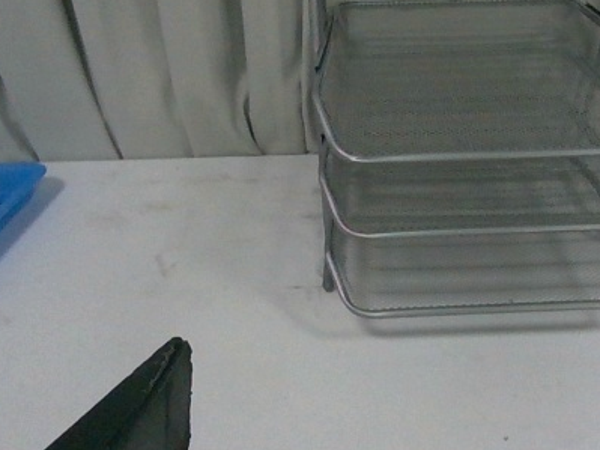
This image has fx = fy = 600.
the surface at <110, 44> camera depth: 26.3 in
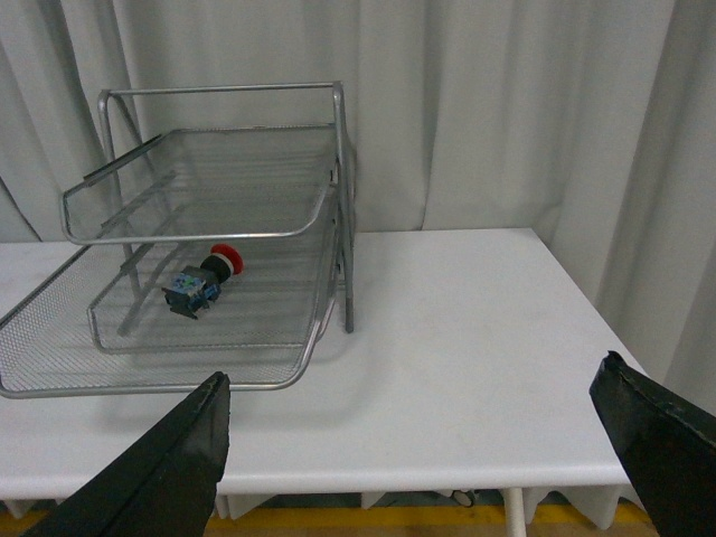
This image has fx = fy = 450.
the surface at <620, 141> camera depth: 24.9 in
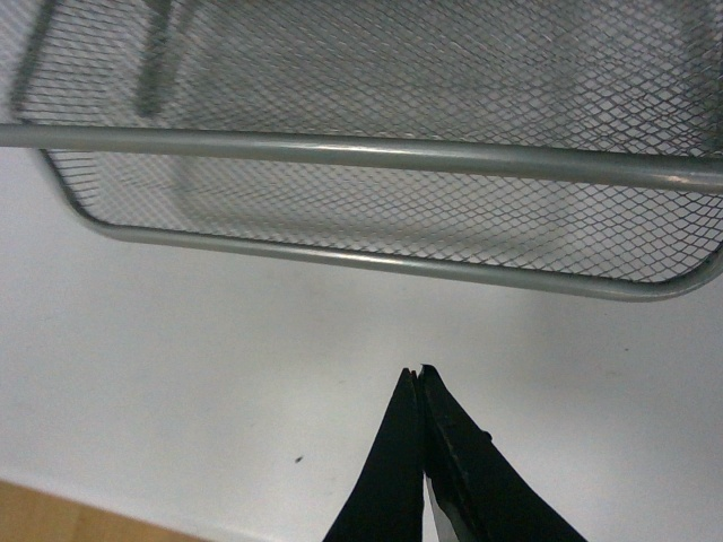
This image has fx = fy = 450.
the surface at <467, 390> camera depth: 7.2 in
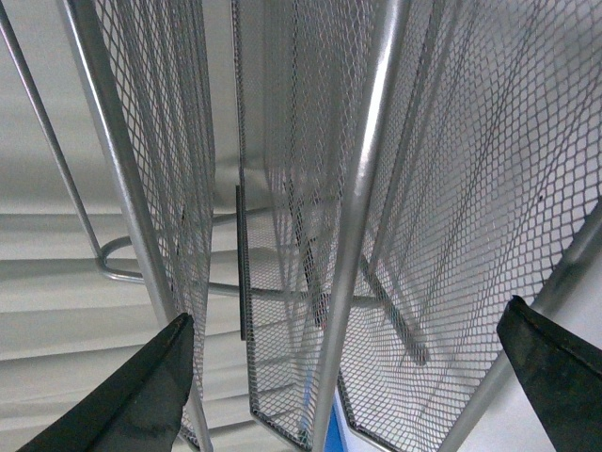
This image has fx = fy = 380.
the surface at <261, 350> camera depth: 10.0 in
